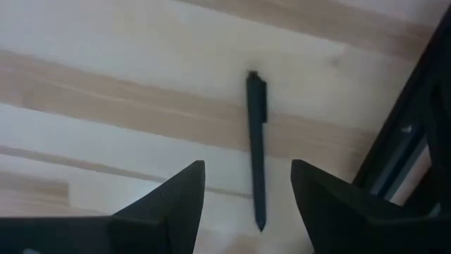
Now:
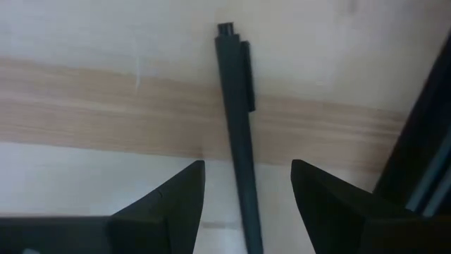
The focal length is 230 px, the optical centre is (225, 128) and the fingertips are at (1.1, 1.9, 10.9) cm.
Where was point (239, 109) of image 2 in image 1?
[256, 121]
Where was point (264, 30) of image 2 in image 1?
[279, 75]
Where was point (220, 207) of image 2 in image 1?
[238, 182]
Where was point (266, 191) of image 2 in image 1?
[272, 175]
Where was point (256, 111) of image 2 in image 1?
[268, 122]
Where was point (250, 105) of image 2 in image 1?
[264, 119]
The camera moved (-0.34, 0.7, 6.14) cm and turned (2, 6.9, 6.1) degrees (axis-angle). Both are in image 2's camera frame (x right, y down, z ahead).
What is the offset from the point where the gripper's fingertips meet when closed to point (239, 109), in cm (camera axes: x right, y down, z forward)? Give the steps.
Match in image 1: (256, 121)
Lens distortion: small
Without the rotation = (256, 121) rotated by (-2, -6.9, -6.1) degrees = (228, 127)
Disparity in y = 127 - 109 = 18 px
Pixels from centre = 127 - 128 = -1 px
Depth = (focal length * move down - pixels from centre * move ahead) / disparity = (230 * 0.7 - (-1) * 6.14) / 18 = (161 - (-6.14)) / 18 = 167.14 / 18 = 9.3 cm
Right of the camera = (x - centre x) * depth / focal length = (239 - 225) * 9.3 / 230 = 0.6 cm
Down from the camera = (y - centre y) * depth / focal length = (109 - 128) * 9.3 / 230 = -0.8 cm
Offset = (right, down, depth) - fingertips = (0.6, -0.8, 9.3) - (1.1, 1.9, 10.9) = (-0.5, -2.7, -1.6) cm
Between the fingers? no
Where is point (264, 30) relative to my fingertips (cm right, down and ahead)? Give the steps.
Match in image 1: (279, 75)
Lens distortion: small
Without the rotation = (279, 75) rotated by (-2, -6.9, -6.1) degrees = (245, 80)
Disparity in y = 80 - 30 = 50 px
Pixels from centre = 80 - 128 = -48 px
Depth = (focal length * move down - pixels from centre * move ahead) / disparity = (230 * 0.7 - (-48) * 6.14) / 50 = (161 - (-294.72)) / 50 = 455.72 / 50 = 9.1 cm
Right of the camera = (x - centre x) * depth / focal length = (264 - 225) * 9.1 / 230 = 1.5 cm
Down from the camera = (y - centre y) * depth / focal length = (30 - 128) * 9.1 / 230 = -3.9 cm
Offset = (right, down, depth) - fingertips = (1.5, -3.9, 9.1) - (1.1, 1.9, 10.9) = (0.4, -5.8, -1.8) cm
Between the fingers? no
